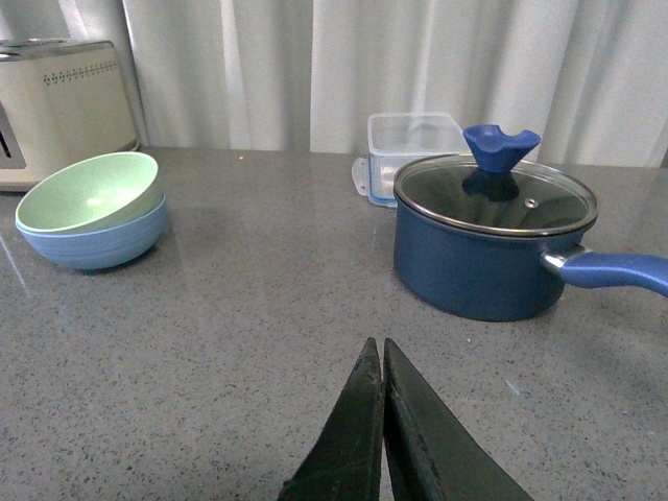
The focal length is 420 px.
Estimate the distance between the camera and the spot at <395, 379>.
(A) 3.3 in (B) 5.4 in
(A)
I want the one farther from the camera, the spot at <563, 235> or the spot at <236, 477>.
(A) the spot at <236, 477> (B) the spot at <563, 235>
(B)
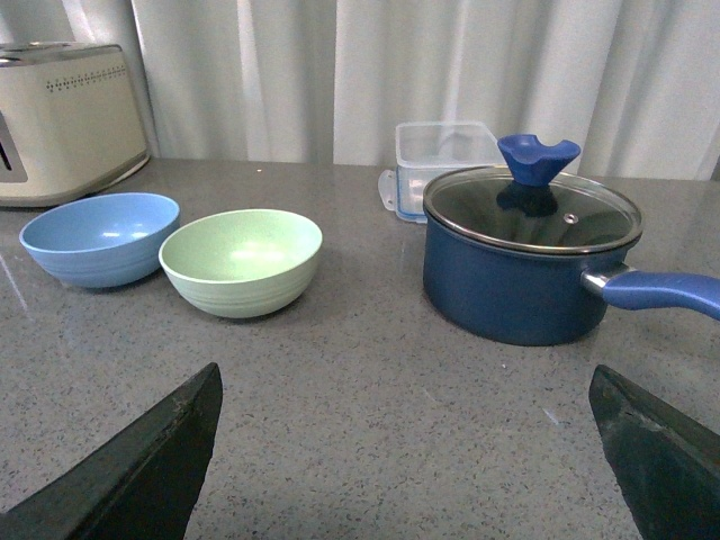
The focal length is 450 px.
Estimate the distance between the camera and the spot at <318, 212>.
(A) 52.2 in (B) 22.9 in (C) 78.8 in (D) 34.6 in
(B)
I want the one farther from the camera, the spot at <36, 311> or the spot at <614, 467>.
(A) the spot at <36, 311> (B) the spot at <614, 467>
(A)
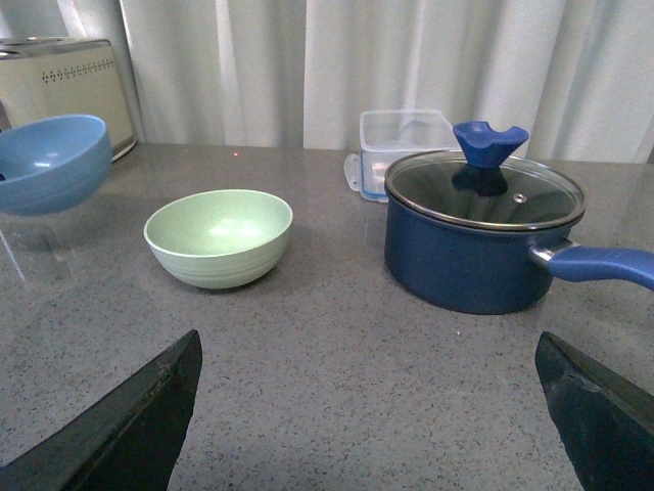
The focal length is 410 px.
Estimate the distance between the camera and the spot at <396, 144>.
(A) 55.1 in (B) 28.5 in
(B)
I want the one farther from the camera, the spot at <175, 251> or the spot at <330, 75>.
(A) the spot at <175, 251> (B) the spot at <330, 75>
(B)
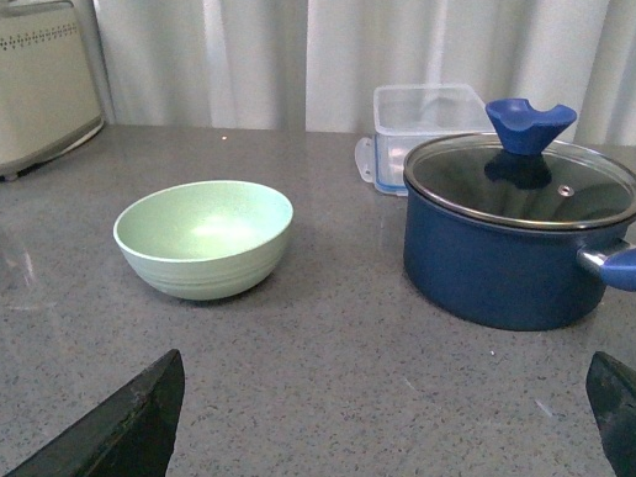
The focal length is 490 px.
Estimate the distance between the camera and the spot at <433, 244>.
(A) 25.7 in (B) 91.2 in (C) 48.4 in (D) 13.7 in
(D)
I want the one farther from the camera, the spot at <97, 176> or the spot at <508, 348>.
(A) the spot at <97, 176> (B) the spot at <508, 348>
(A)
